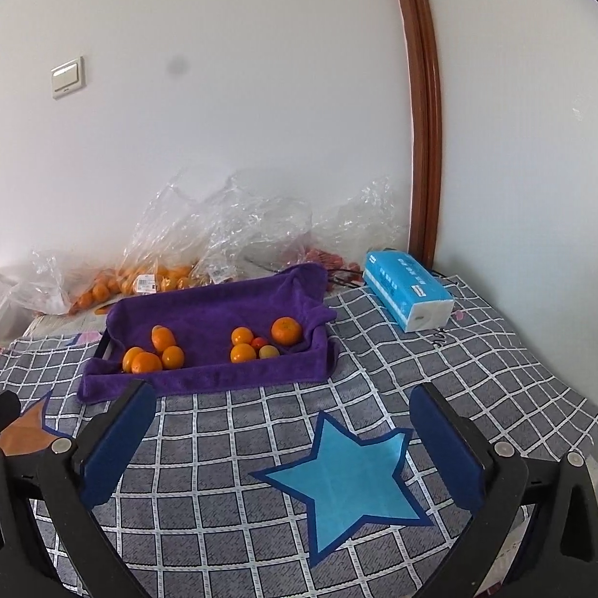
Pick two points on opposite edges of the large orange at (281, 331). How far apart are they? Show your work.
Actual size ~ 4.4 cm
Opposite edges: (270, 331), (302, 331)
Apparent size = 302 - 270 = 32 px
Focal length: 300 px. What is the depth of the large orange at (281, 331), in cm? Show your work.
Distance from the camera = focal length * actual size / apparent size = 300 * 4.4 / 32 = 41.2 cm
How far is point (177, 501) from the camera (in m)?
0.23
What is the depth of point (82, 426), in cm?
29.7
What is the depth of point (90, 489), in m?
0.06
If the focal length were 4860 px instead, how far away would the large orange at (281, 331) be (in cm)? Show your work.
Distance from the camera = focal length * actual size / apparent size = 4860 * 4.4 / 32 = 668.2 cm
